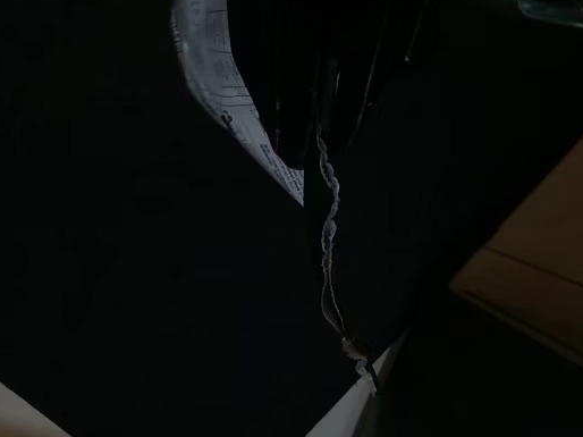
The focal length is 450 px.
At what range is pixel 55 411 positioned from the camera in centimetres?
66.6

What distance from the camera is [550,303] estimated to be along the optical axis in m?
0.815

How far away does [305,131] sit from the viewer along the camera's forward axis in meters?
0.086

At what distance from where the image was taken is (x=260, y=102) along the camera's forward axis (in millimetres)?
83

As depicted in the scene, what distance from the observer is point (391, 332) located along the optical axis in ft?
2.428

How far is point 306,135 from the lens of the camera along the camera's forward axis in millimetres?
87

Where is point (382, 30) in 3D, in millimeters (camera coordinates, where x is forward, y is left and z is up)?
(72, -14, 30)

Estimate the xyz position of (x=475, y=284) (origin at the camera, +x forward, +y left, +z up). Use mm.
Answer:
(781, -312, -112)

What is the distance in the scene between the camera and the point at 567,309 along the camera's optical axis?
2.696 ft

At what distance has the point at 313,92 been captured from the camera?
80mm

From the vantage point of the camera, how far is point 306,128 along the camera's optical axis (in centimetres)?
8.6

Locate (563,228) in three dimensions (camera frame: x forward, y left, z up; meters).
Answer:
(0.805, -0.471, -0.018)
